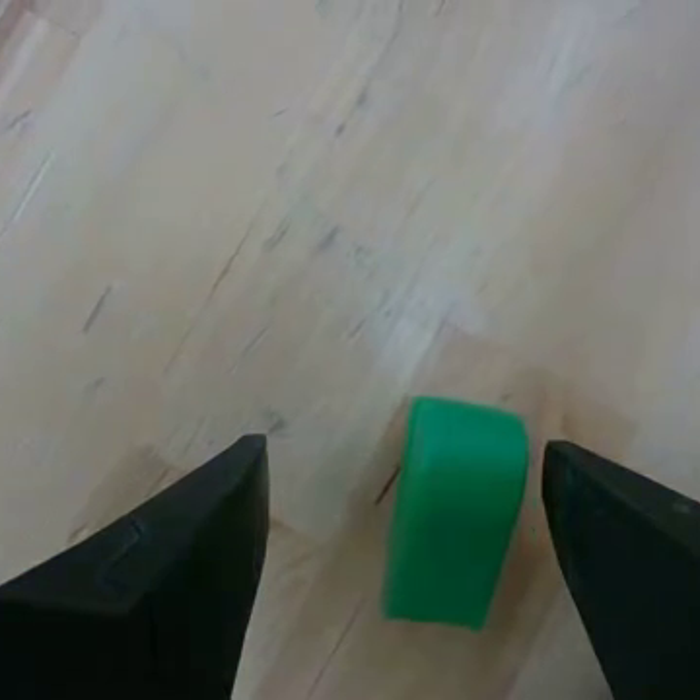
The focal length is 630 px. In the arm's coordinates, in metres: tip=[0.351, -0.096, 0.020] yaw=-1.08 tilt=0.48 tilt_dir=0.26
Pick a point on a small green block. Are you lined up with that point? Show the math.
Small green block: at (457, 510)
Going straight down, the gripper lands at: (395, 461)
Gap right in the image ≈ 0.008 m
Gap up in the image ≈ -0.008 m
Image right, in the arm's axes = (cos(yaw), sin(yaw)) = (cos(-1.08), sin(-1.08)) = (0.471, -0.882)
Image up, in the arm's axes = (-sin(yaw), cos(yaw)) = (0.882, 0.471)
Move = gap right * image right + gap up * image up = 0.008 * (0.471, -0.882) + (-0.008) * (0.882, 0.471) = (-0.003, -0.011) m
Target = tip + move = (0.351, -0.096) + (-0.003, -0.011) = (0.348, -0.107) m
Distance to move = sqrt((-0.003)^2 + (-0.011)^2) = 0.011 m
Lined up (within 0.02 m)? 0.011 < 0.02, so yes
